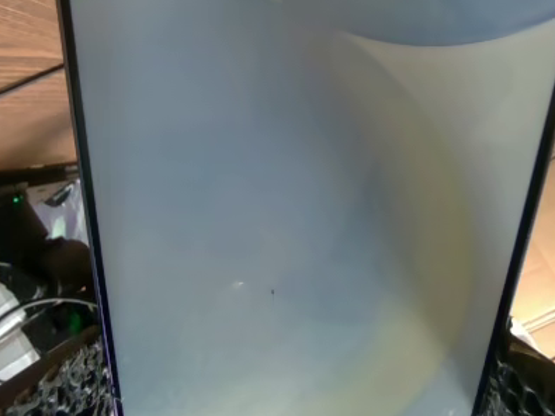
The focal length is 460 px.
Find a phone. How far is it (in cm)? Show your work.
Position in the image: (319, 76)
Endpoints: (83, 188), (540, 188)
Span in the image = 540 - 83 = 457 px
True span ~ 7.6 cm
Distance = focal length * true span / span in the image = 460 * 7.6 / 457 = 7.6 cm
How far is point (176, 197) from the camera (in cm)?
7.7
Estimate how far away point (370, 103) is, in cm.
7.1
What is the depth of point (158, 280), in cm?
8.2
